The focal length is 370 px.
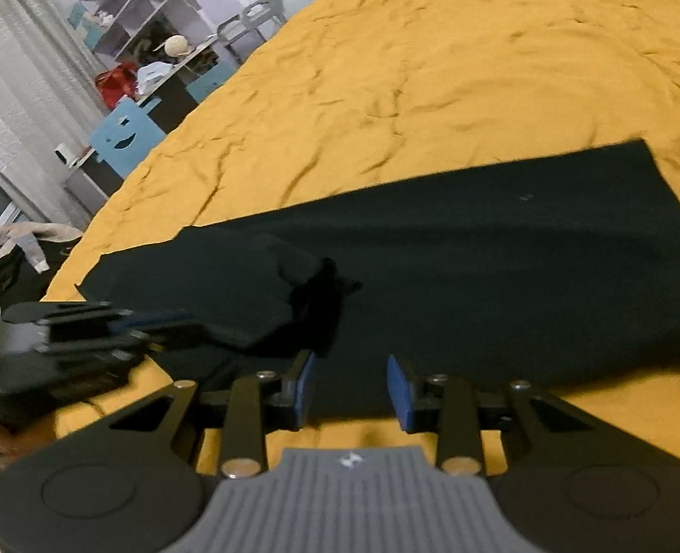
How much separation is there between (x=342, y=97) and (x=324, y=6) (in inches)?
33.67

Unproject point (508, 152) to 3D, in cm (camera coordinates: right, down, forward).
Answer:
(15.0, -11.1, 29.9)

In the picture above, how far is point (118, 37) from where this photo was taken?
207.1cm

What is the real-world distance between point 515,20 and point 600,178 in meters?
0.46

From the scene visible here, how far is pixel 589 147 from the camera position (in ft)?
0.82

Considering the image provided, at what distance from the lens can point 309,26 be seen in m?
1.07

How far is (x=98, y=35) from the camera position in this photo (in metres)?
1.97

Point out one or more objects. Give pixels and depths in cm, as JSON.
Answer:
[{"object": "yellow bedspread", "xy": [457, 59], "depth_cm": 46.9}, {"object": "blue chair", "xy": [122, 140], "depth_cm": 177.9}]

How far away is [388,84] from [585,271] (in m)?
0.46

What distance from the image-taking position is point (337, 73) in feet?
2.29

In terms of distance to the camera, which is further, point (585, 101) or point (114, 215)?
point (114, 215)

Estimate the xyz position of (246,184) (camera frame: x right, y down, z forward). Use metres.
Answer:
(-0.142, -0.139, 0.545)

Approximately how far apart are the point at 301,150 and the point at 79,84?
2820mm

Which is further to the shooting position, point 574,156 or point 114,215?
point 114,215

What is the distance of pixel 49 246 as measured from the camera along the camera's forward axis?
182.3 centimetres

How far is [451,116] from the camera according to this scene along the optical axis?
1.251ft

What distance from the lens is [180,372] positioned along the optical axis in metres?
0.27

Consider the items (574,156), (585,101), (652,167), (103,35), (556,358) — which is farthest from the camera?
(103,35)
